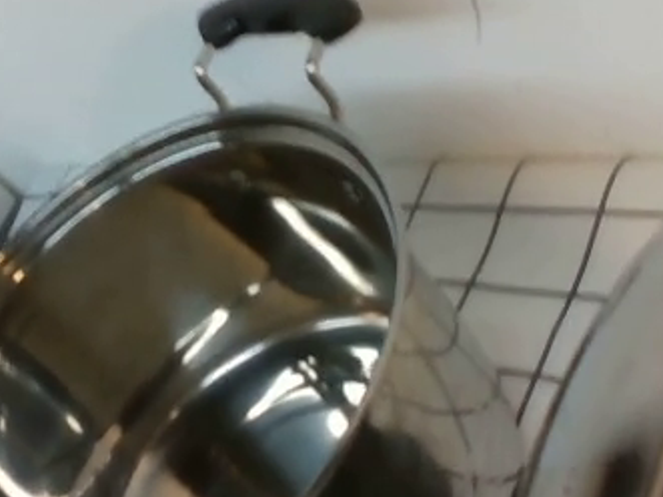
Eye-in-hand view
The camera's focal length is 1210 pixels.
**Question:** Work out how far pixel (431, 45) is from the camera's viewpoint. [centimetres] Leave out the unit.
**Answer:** 53.2

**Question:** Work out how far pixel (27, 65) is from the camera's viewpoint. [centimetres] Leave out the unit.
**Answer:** 67.1

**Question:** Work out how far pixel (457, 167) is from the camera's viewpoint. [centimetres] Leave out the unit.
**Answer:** 60.2

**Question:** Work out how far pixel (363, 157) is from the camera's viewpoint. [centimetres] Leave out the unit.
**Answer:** 43.9

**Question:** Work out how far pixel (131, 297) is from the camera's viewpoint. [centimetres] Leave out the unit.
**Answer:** 55.4

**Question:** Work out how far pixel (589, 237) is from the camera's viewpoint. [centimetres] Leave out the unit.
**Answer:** 54.0

